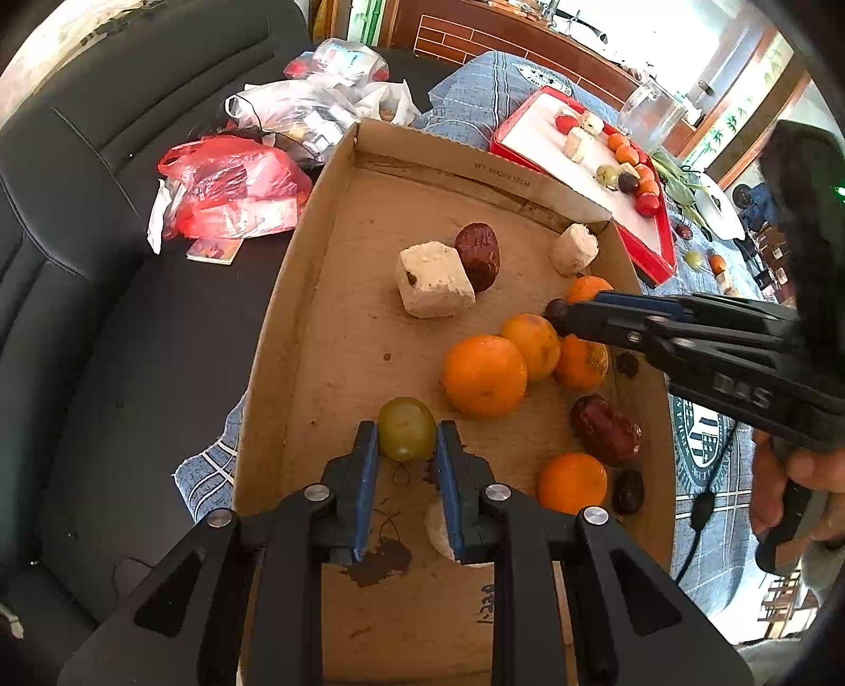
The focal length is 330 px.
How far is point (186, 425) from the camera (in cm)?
42.1
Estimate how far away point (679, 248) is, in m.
0.30
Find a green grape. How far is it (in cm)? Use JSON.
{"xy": [407, 429], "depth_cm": 11.5}
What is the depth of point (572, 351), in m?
0.15
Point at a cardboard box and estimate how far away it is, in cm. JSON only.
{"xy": [328, 296], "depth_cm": 15.1}
